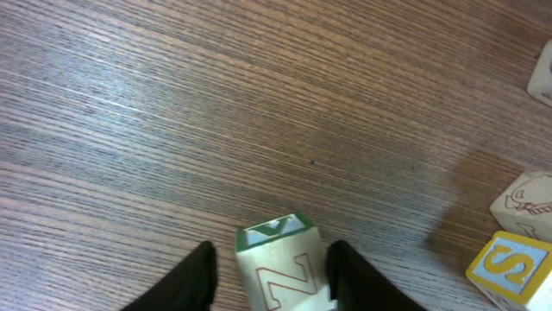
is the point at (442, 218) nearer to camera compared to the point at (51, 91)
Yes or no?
No.

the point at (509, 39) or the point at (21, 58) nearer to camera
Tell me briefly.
Going with the point at (21, 58).

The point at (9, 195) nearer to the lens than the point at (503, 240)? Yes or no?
Yes.

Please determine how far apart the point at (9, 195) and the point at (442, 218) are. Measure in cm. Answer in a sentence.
It's about 20 centimeters.

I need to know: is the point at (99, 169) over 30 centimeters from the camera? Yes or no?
No.

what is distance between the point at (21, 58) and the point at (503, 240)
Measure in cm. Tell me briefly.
Looks like 23 centimeters.

